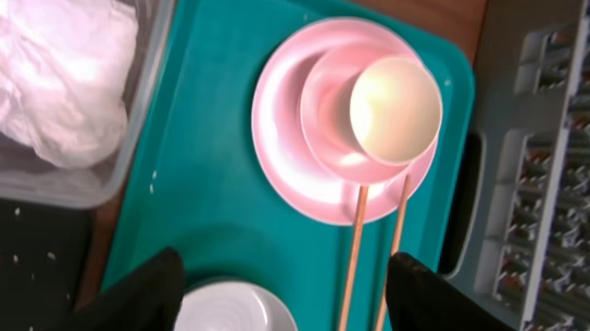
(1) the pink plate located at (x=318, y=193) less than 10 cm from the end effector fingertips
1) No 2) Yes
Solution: 1
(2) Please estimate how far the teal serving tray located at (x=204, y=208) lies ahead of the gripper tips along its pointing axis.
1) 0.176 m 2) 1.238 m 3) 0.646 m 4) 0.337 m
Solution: 1
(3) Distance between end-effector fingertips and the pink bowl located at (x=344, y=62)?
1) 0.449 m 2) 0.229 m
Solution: 2
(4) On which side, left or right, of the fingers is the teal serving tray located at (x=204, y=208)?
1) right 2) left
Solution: 2
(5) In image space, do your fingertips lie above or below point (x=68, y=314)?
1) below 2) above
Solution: 2
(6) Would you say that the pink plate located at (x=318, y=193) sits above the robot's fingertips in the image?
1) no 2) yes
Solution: 2
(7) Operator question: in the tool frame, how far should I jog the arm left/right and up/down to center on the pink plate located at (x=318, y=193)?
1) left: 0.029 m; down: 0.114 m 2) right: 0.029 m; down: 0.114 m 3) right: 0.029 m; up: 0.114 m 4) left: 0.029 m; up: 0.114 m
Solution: 2
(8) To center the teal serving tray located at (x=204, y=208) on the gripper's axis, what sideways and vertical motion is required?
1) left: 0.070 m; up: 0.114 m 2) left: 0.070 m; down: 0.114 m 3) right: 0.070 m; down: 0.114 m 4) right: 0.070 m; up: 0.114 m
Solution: 2
